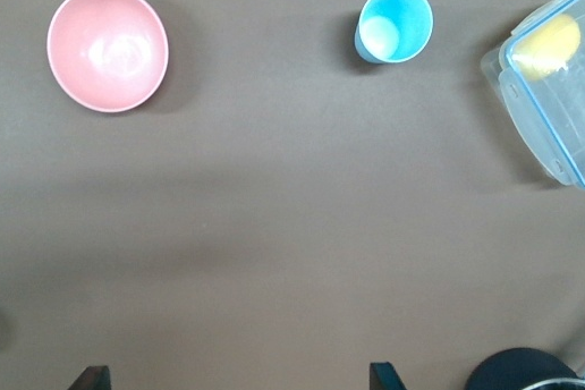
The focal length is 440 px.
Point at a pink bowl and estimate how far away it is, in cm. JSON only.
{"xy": [106, 36], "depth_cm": 51.2}
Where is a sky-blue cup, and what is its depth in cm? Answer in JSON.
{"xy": [393, 32], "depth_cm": 52.1}
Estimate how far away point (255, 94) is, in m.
0.541
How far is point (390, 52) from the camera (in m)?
0.524
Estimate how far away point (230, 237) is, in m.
0.576
